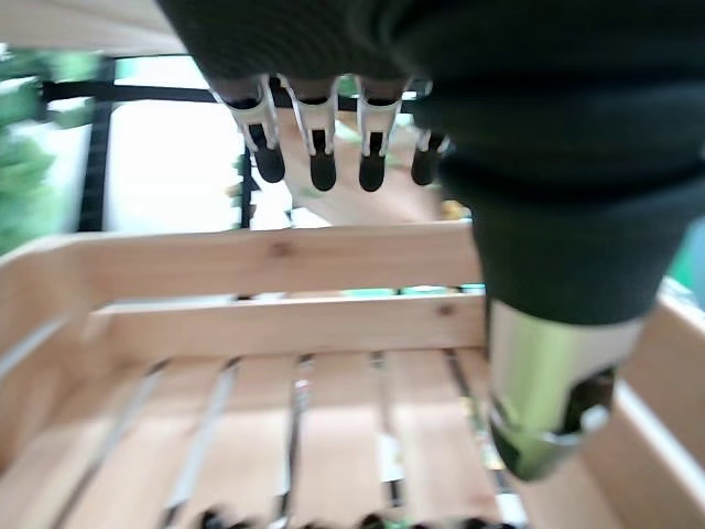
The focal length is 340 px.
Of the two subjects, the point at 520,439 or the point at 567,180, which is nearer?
the point at 567,180

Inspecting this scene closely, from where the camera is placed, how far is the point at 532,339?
0.263ft

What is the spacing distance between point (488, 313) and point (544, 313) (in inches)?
0.58

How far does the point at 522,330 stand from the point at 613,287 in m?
0.020

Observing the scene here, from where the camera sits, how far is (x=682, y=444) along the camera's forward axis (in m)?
0.150

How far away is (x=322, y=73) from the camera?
0.074 meters

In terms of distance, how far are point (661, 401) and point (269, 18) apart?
20.7 centimetres

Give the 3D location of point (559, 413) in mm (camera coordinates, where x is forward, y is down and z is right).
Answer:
(88, 33, 51)

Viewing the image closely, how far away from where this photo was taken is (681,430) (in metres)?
0.150

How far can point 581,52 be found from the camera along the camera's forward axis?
4.5cm

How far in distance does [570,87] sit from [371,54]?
3.6 cm

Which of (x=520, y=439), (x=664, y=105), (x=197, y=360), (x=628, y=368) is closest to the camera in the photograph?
(x=664, y=105)

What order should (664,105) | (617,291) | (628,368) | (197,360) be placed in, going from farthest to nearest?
1. (197,360)
2. (628,368)
3. (617,291)
4. (664,105)

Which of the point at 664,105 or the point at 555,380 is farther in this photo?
the point at 555,380

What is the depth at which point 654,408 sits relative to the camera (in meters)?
0.160

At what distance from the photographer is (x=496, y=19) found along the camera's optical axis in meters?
0.047

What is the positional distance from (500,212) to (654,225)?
0.024 meters

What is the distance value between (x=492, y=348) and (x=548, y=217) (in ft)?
0.143

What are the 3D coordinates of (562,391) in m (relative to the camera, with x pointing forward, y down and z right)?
(0.085, 0.026, 0.049)

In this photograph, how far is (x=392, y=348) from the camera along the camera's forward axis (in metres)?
0.273

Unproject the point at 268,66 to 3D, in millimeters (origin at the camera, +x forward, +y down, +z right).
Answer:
(72, -45, -19)

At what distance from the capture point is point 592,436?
0.176 m

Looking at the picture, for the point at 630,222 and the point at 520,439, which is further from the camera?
the point at 520,439
